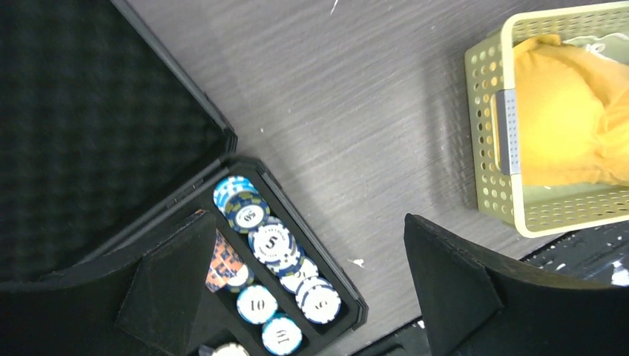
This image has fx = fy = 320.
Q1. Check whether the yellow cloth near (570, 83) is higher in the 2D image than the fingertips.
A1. yes

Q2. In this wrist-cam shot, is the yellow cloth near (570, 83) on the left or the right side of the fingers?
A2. right

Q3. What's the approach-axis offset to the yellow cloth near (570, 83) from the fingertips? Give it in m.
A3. around 0.212 meters

